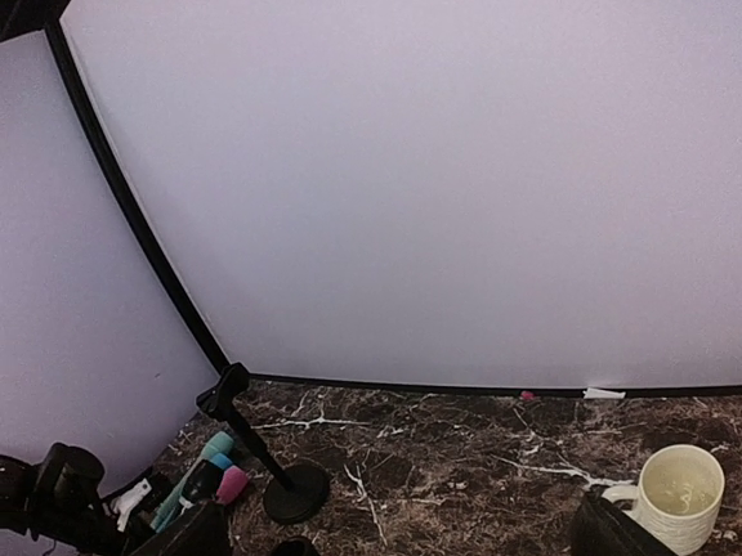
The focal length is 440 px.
the cream mug left or right of hand: right
remaining TCP advance to the cream mug: 0.197 m
